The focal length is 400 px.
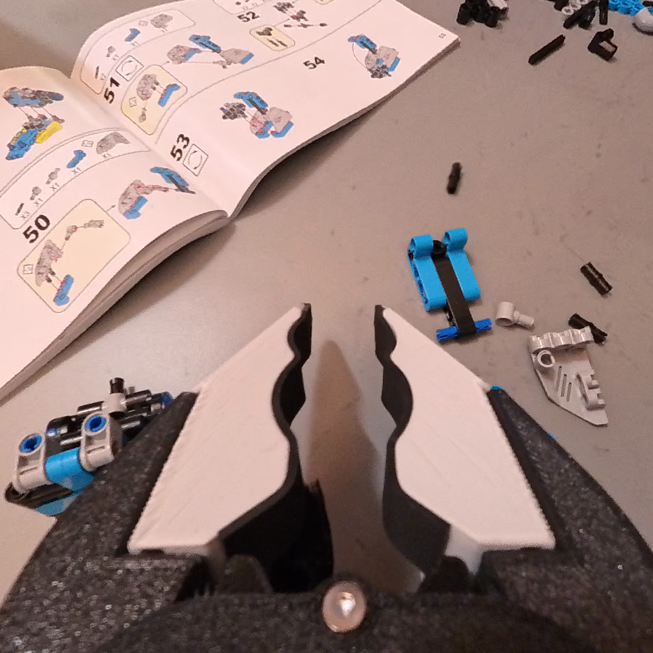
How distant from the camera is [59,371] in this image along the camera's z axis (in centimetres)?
16.8

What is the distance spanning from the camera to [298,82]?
22.2 cm

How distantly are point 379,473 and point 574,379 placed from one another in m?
0.091

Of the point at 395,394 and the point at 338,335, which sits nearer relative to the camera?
the point at 395,394

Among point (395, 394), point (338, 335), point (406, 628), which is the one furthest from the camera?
point (338, 335)

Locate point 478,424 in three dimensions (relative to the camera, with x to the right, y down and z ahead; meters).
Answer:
(0.033, 0.021, 0.082)

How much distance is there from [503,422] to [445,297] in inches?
3.74

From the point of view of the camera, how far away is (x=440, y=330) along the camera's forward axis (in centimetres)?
16.7

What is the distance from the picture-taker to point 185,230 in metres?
0.180

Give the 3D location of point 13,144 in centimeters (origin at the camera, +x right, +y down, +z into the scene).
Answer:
(-13.6, -7.9, 18.9)

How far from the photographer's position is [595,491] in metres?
0.067

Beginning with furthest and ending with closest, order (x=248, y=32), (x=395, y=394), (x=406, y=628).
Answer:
(x=248, y=32) → (x=395, y=394) → (x=406, y=628)

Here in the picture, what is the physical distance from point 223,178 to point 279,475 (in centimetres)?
16.1

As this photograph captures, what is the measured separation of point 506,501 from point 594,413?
0.388 ft

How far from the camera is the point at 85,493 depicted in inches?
2.81

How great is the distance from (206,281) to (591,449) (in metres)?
0.176

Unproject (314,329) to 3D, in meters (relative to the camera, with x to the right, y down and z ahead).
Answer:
(-0.005, 0.002, 0.174)

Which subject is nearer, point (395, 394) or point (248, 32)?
point (395, 394)

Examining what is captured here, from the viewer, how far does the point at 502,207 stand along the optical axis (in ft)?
0.652

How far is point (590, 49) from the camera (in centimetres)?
24.3

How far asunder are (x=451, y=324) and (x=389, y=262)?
0.133 feet

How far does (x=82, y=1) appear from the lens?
26.0 cm
